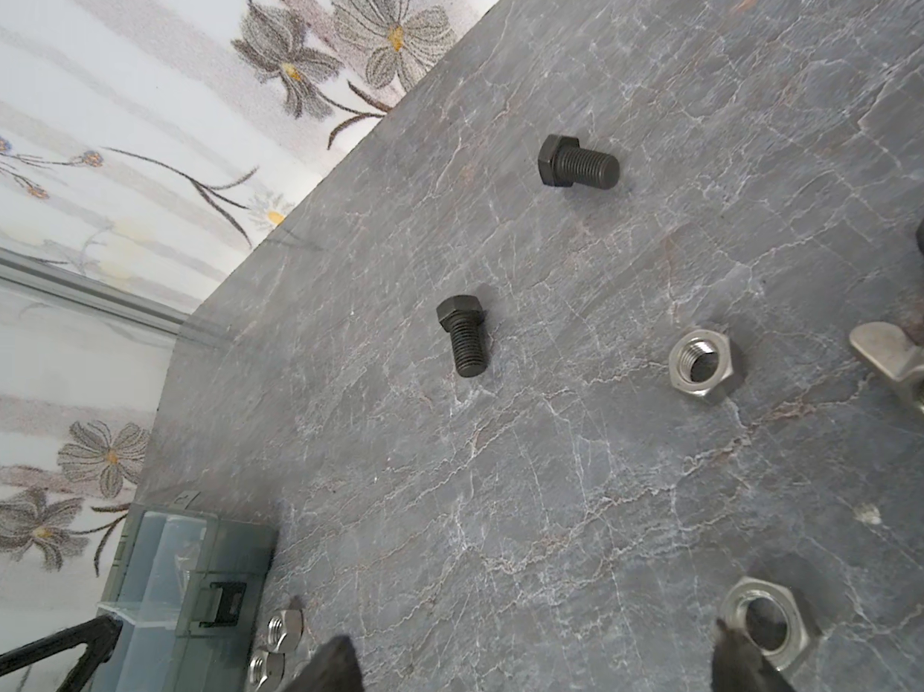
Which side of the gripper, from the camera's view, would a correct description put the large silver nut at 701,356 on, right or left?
Right

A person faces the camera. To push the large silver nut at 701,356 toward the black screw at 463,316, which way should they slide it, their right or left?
Right

